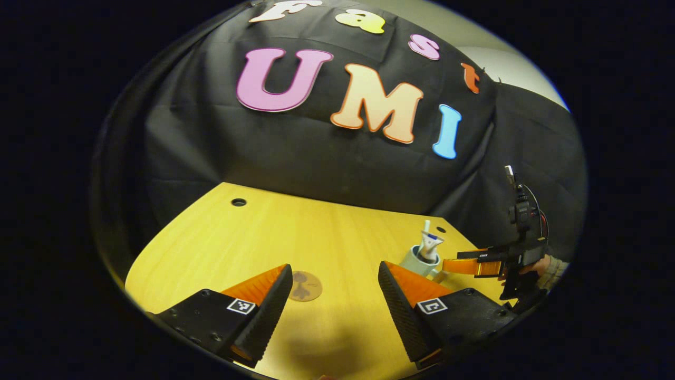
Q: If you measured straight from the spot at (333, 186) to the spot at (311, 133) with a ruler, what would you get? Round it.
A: 23 cm
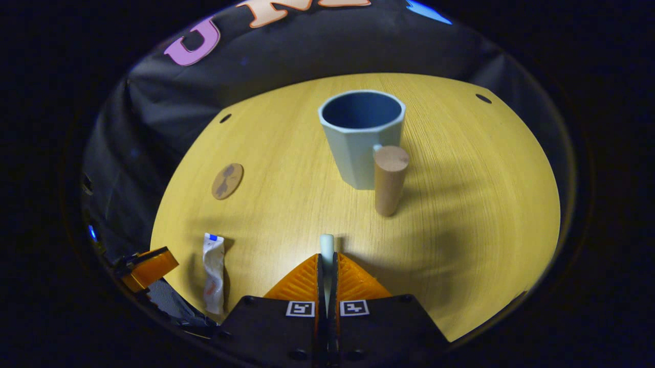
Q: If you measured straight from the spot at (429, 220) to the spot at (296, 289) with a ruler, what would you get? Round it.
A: 15 cm
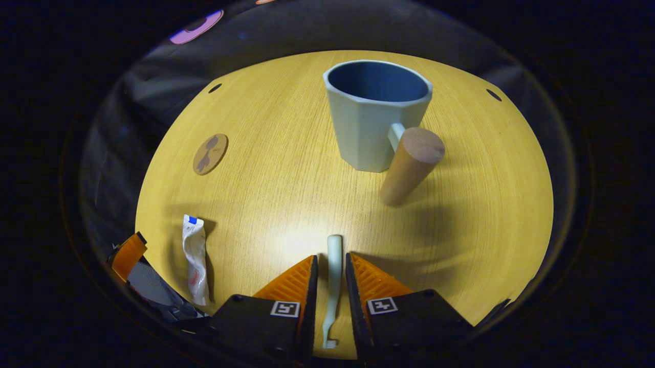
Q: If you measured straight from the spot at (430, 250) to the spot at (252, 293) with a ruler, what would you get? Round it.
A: 20 cm
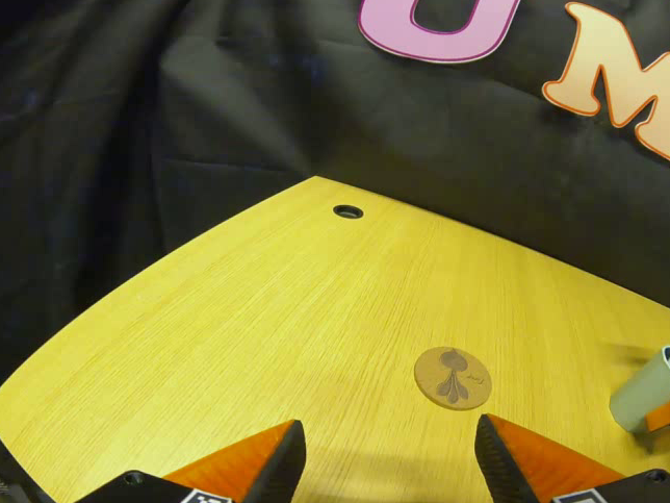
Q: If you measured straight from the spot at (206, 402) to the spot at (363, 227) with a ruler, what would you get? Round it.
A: 38 cm
